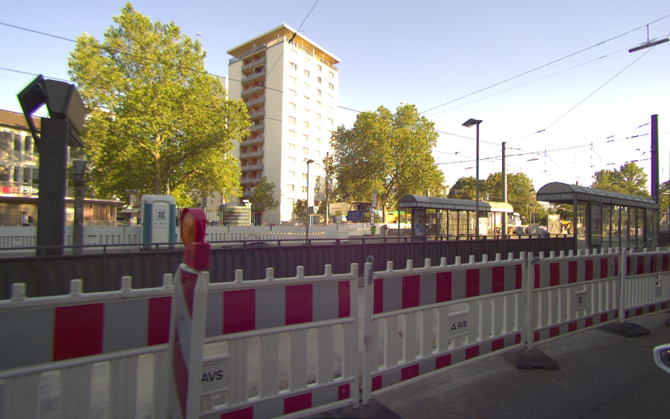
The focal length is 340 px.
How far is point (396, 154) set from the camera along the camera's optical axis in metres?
50.9

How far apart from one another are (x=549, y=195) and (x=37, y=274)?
1754 centimetres

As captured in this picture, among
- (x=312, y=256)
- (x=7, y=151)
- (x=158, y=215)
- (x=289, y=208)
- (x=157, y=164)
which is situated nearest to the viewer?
(x=312, y=256)

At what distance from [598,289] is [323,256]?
15.5ft

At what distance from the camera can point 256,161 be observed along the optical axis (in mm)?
76441

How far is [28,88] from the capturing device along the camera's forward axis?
4.93 metres

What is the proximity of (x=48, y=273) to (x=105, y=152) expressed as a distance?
96.9 ft

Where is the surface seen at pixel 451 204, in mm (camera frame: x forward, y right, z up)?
(24410, 8099, 515)

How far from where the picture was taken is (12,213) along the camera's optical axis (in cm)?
2643

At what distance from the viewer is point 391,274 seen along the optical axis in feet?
27.9

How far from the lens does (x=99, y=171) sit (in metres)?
39.1

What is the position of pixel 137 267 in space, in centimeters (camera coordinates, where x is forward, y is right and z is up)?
(535, -311, -84)

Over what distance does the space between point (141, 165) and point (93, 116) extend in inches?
245

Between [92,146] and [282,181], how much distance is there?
44.0 meters

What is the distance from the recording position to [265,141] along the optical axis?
7254 cm

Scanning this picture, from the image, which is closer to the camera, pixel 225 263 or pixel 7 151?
pixel 225 263

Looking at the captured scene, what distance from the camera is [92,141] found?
26.4 meters

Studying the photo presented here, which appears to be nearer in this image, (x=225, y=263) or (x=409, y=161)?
(x=225, y=263)

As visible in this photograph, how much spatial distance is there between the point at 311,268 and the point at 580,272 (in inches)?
182

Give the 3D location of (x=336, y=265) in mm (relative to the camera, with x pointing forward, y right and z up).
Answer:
(7543, -32, -1117)

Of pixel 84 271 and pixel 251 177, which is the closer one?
pixel 84 271

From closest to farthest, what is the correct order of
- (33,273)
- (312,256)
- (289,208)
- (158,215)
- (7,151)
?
(33,273) < (312,256) < (158,215) < (7,151) < (289,208)

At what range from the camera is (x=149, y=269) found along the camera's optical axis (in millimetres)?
5472
